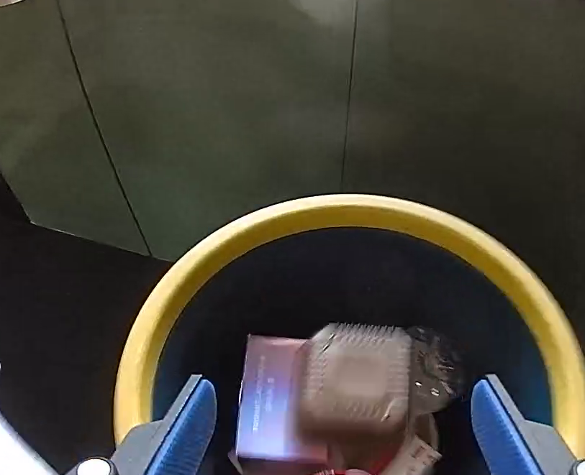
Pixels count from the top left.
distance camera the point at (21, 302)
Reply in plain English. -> Close to 92.8 cm.
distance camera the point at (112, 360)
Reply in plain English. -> Close to 83.7 cm.
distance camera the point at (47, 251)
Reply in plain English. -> Close to 101.2 cm.
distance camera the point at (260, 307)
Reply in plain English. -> Close to 26.7 cm.
